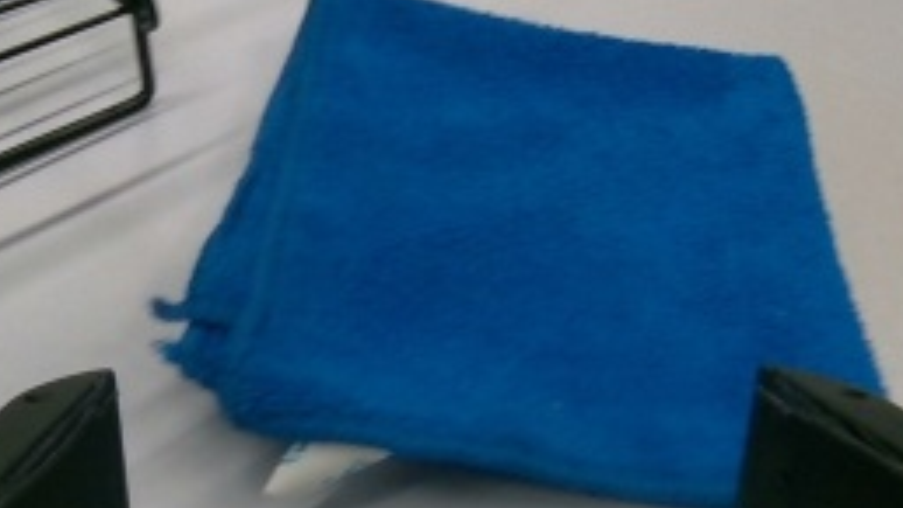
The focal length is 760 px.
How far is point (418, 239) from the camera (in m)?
0.187
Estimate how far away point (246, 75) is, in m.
0.242
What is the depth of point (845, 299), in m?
0.182
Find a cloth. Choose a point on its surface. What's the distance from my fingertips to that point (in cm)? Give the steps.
Where the fingertips would meet: pixel (419, 411), depth ~ 11.4 cm
Cloth: pixel (540, 271), depth ~ 18.4 cm
Ahead = object depth - fingertip depth = 18.4 - 11.4 = 7.0 cm
Right of the fingertips ~ 3.6 cm
Down from the fingertips ~ -2.9 cm
Straight-line distance = sqrt(ahead**2 + right**2 + down**2) = sqrt(7.0**2 + 3.6**2 + (-2.9)**2) = 8.4 cm
